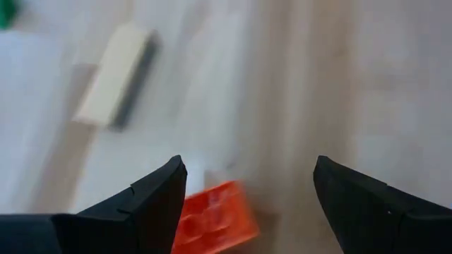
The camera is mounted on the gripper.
left or right the orange brick at pixel 211,219: left
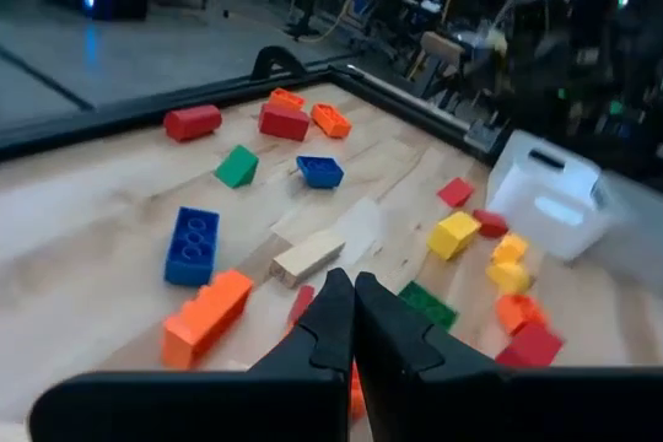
left or right the orange block at pixel 208,318: left
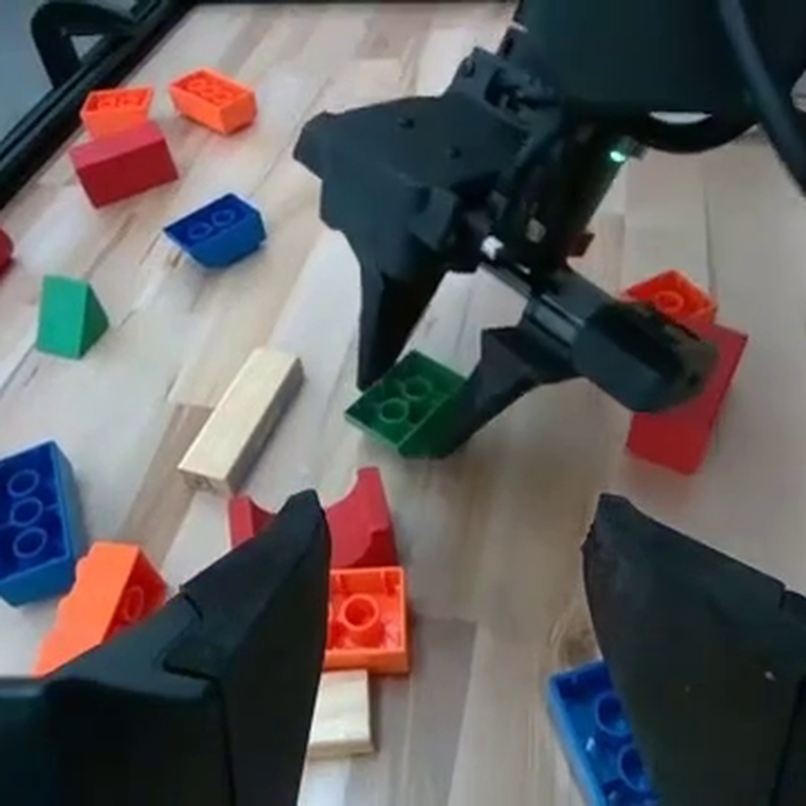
left or right the orange block at pixel 363,621: left
